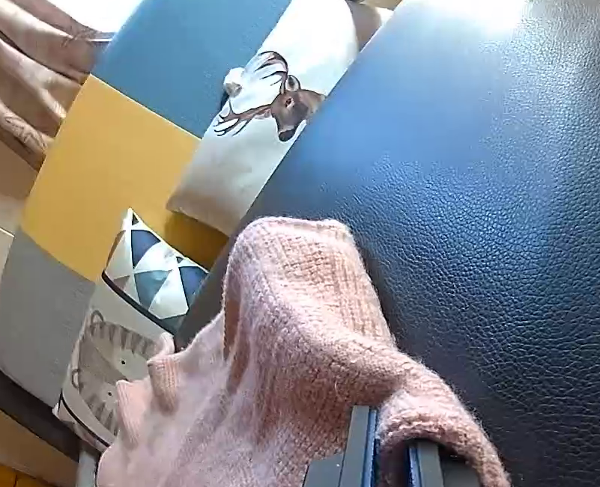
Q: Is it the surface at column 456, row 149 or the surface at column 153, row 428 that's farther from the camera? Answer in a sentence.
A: The surface at column 153, row 428 sits farther back.
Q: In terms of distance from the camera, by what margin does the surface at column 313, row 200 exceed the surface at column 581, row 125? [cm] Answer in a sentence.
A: My estimate is 16.5 centimetres.
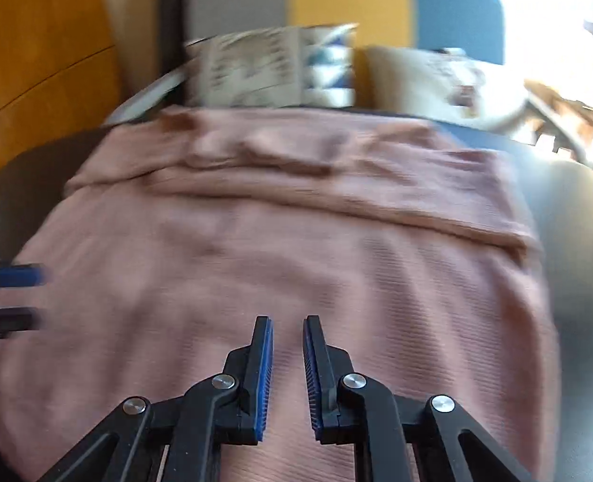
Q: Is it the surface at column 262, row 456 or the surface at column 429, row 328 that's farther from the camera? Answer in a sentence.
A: The surface at column 429, row 328 sits farther back.
